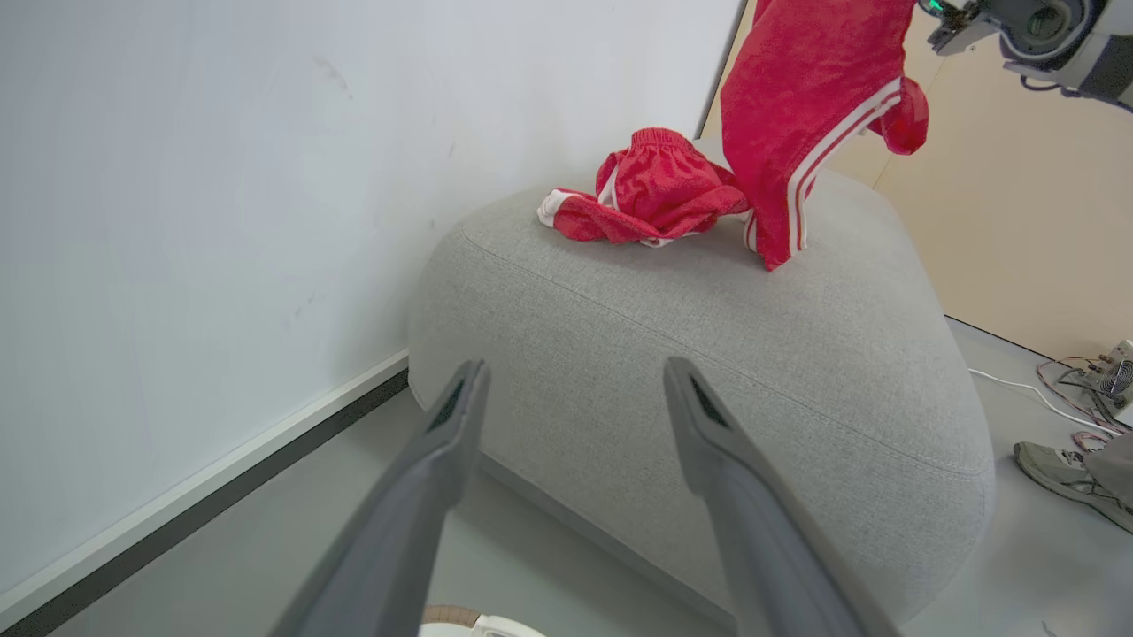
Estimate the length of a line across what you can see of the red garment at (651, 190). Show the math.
Real size ~ 14.3 cm
Opposite edges: (566, 235), (709, 161)
Size in pixels = sqrt((709 - 566)**2 + (235 - 161)**2) = 161 px
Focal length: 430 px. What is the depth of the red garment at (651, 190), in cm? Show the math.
Distance = focal length * real size / size in pixels = 430 * 14.3 / 161 = 38.2 cm
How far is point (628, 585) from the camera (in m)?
0.501
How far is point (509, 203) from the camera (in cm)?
46.6
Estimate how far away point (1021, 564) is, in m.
0.632
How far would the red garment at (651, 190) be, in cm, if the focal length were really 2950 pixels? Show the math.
Distance = focal length * real size / size in pixels = 2950 * 14.3 / 161 = 262.0 cm
